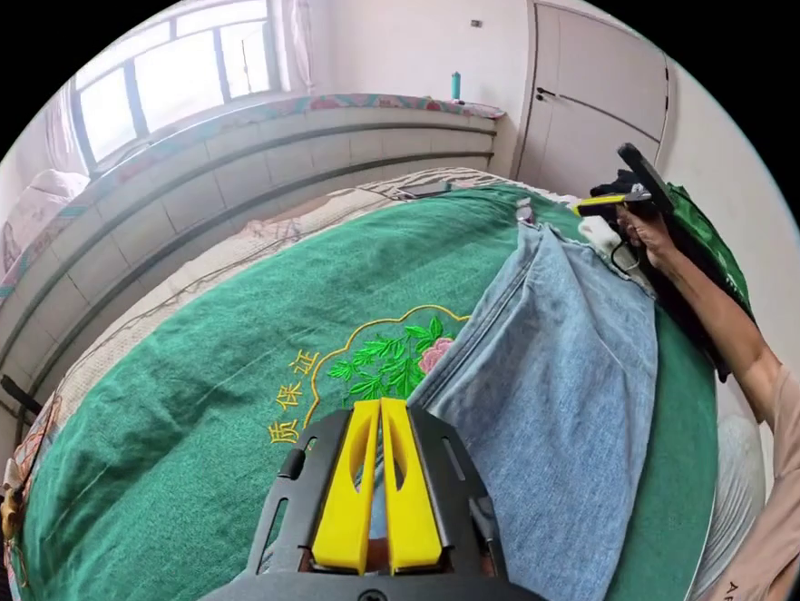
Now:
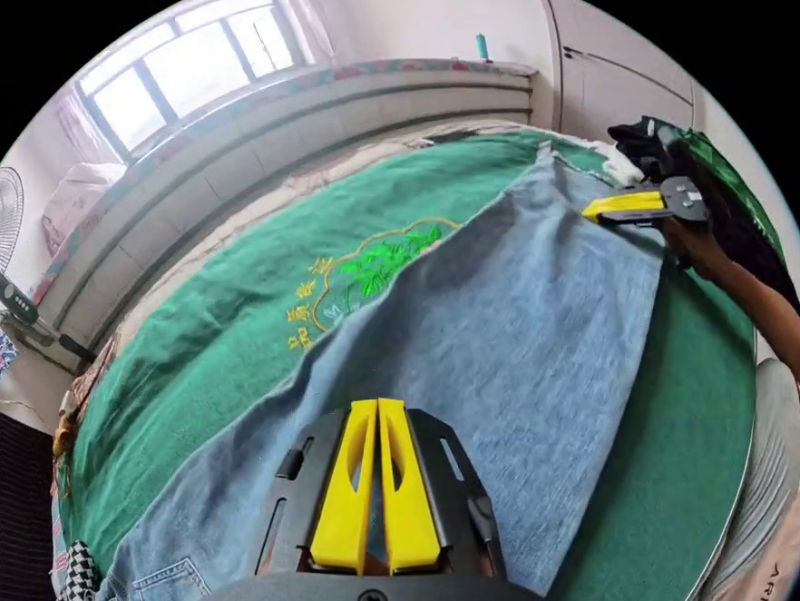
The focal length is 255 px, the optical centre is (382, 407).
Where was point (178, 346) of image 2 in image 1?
[130, 447]
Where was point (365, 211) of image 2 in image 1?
[351, 285]
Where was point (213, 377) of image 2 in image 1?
[184, 507]
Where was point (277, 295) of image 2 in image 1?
[251, 397]
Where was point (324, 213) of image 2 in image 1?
[301, 283]
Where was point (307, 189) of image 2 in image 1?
[277, 240]
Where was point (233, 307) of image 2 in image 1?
[195, 405]
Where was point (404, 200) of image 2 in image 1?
[393, 274]
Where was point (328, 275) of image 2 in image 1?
[316, 378]
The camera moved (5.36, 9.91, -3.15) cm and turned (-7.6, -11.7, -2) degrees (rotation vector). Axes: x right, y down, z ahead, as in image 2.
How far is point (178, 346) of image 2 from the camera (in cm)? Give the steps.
Match in image 1: (130, 447)
Lens distortion: too large to triangulate
Depth: about 31.2 cm
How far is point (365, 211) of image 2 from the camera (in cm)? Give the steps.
Match in image 1: (351, 285)
Lens distortion: too large to triangulate
Depth: about 32.8 cm
